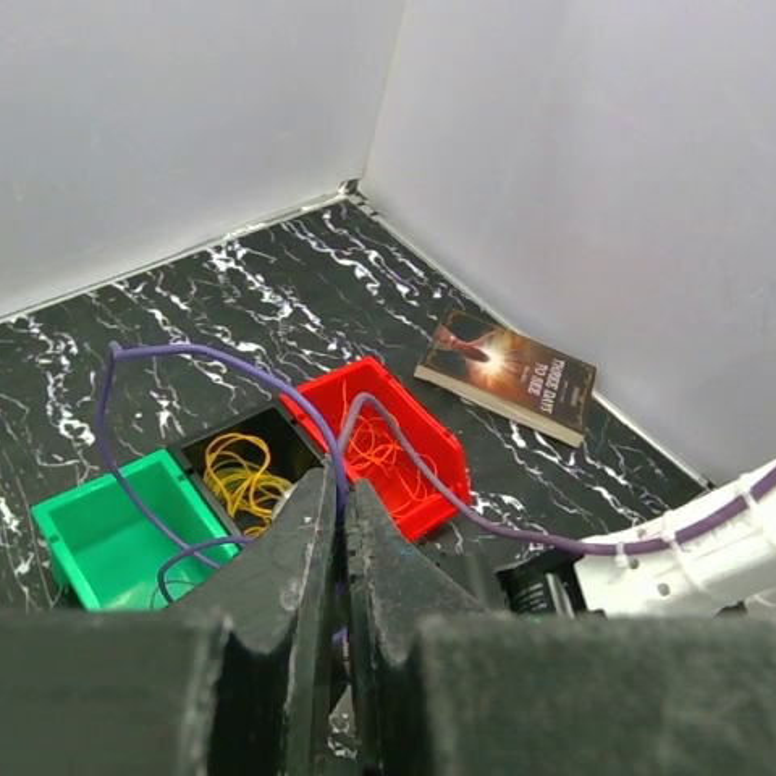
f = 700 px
Q: How long is the book in actual size?
[A] 44.1 centimeters
[B] 9.5 centimeters
[C] 95.4 centimeters
[D] 20.4 centimeters
A: [D]
Q: From the camera, how far is the green plastic bin?
[A] 34.5 centimeters
[B] 62.4 centimeters
[C] 112.8 centimeters
A: [B]
Q: Please report the distance between the lens and the book.
[A] 153.4 centimeters
[B] 86.5 centimeters
A: [B]
